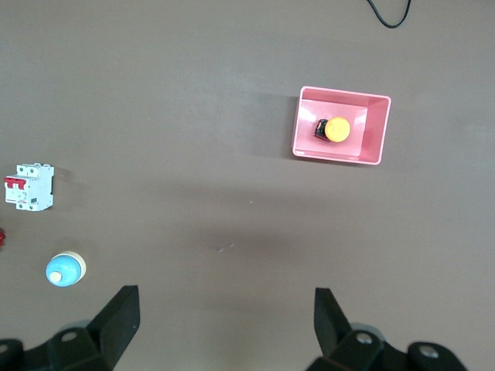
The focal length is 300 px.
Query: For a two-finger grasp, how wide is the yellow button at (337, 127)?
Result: 39 mm
